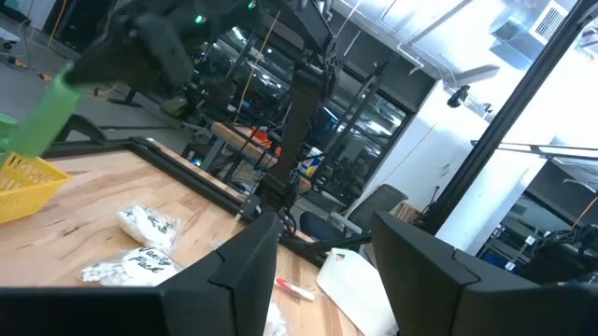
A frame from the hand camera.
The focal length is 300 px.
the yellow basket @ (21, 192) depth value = 30.9 centimeters
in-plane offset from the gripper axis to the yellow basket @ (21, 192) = 29.9 centimeters left; 7.1 centimeters down
